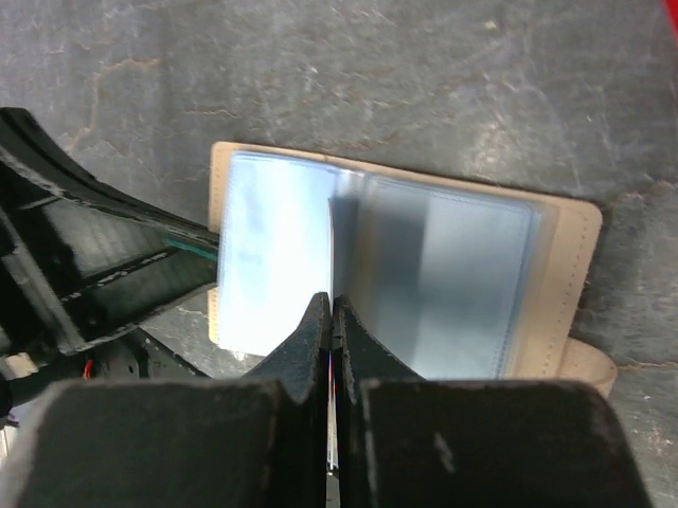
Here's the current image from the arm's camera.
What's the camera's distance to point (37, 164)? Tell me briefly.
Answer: The depth is 0.16 m.
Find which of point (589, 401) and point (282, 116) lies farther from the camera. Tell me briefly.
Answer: The more distant is point (282, 116).
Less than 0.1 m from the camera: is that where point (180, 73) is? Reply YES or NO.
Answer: NO
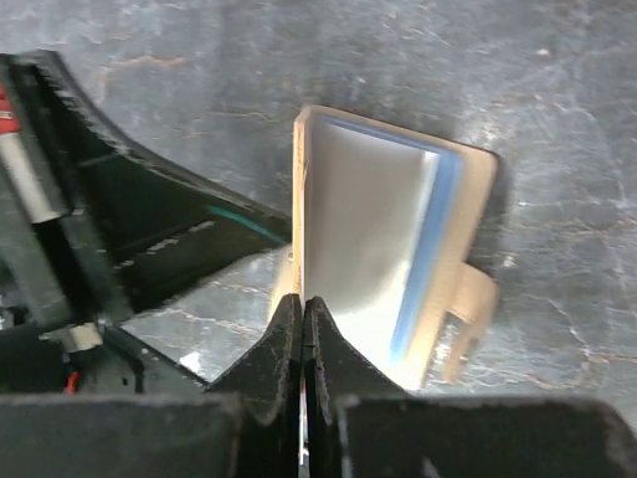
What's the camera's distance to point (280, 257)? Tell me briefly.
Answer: The depth is 0.25 m.
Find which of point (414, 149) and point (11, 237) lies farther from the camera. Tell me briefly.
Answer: The more distant is point (414, 149).
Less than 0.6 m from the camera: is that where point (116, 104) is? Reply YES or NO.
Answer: YES
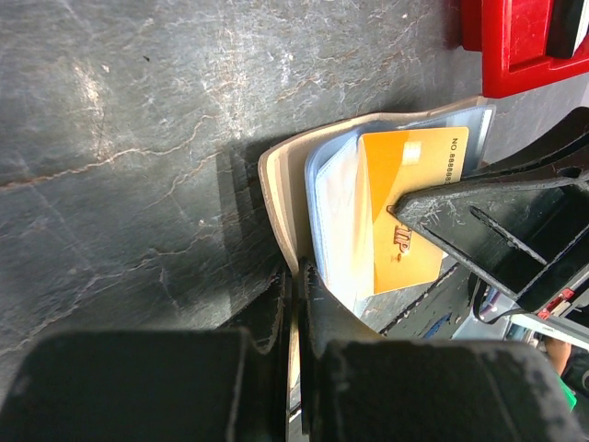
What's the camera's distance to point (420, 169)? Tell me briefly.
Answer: The depth is 0.17 m.
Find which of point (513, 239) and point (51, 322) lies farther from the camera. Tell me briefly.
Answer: The more distant is point (513, 239).
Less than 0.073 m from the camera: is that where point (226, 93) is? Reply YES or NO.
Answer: NO
